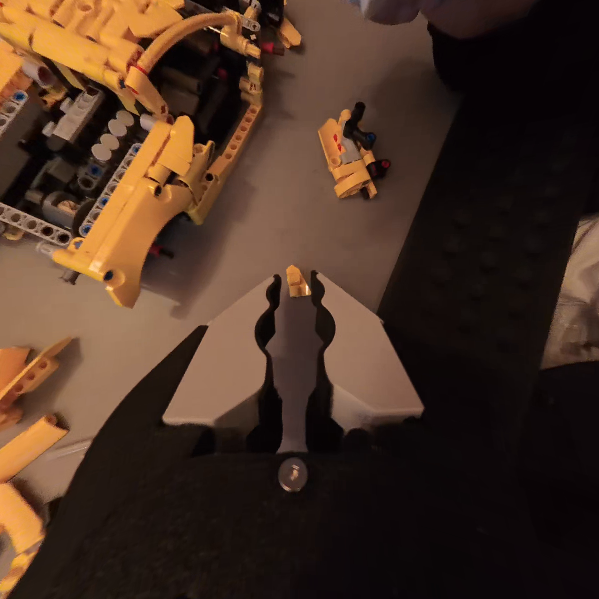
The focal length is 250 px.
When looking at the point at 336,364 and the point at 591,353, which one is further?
the point at 591,353

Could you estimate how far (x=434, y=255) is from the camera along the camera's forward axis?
164 millimetres

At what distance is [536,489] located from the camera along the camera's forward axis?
5.84 inches

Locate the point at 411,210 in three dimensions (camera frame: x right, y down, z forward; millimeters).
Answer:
(83, -67, 188)

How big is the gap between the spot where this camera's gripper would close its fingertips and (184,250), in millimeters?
80

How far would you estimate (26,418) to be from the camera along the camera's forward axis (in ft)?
0.475

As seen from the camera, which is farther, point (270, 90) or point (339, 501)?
point (270, 90)

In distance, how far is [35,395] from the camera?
147 millimetres

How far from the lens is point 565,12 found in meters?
0.142

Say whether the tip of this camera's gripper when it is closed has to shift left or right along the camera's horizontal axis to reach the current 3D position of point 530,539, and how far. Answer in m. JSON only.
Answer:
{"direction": "right", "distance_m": 0.041}

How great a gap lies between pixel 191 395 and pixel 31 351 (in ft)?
0.503

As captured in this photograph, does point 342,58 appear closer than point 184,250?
No

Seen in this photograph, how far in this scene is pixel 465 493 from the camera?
5.0 centimetres

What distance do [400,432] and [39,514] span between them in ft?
0.664

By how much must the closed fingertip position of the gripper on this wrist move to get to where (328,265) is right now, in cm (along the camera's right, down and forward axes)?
(2.0, -0.9, 2.3)

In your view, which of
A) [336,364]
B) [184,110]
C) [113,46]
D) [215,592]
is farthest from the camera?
[184,110]

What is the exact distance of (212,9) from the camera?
169 mm

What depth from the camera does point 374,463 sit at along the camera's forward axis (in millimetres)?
51

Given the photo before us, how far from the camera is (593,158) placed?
7.24 inches

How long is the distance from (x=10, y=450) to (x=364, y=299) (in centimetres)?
21.9

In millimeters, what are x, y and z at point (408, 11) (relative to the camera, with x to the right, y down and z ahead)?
(55, -147, 128)

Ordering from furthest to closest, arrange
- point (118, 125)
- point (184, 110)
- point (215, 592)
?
point (184, 110)
point (118, 125)
point (215, 592)

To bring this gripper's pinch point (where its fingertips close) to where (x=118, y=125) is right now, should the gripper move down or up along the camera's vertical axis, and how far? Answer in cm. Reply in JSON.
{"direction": "up", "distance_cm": 7.7}

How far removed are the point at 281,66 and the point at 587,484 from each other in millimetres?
331

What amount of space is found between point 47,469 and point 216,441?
157 millimetres

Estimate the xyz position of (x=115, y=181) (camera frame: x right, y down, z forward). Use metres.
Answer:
(-0.093, -0.059, 0.127)

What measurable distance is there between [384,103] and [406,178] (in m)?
0.066
